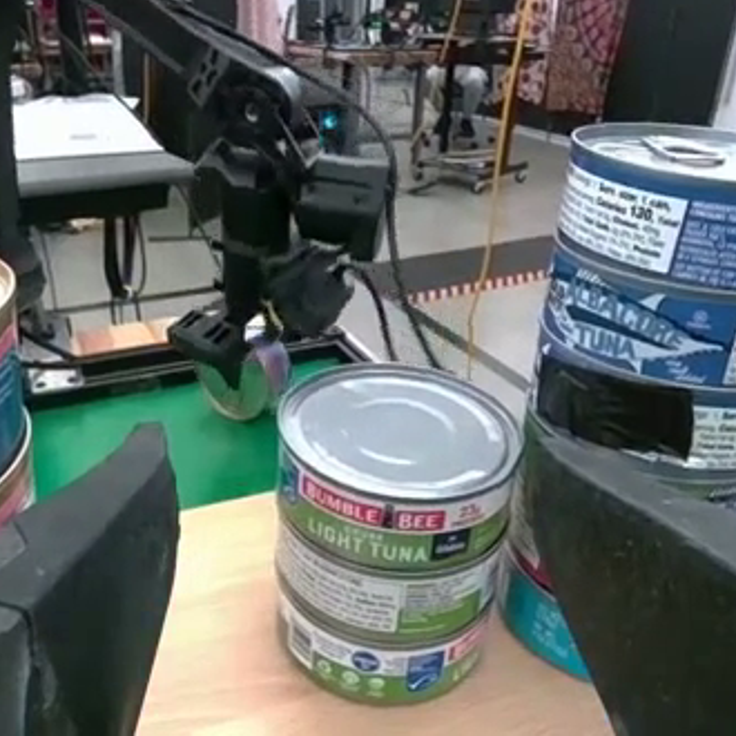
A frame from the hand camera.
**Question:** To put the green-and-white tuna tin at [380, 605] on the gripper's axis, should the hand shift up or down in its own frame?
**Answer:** down

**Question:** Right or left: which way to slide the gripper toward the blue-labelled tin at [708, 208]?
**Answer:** right

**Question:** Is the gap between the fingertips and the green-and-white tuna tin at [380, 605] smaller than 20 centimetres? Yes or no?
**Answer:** yes

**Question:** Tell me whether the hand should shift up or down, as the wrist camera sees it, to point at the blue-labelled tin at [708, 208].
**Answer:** up

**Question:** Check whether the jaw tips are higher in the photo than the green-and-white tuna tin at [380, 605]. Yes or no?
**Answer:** yes

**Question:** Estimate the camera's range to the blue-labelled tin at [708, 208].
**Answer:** about 19.3 centimetres

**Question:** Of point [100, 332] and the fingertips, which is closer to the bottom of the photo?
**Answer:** the fingertips

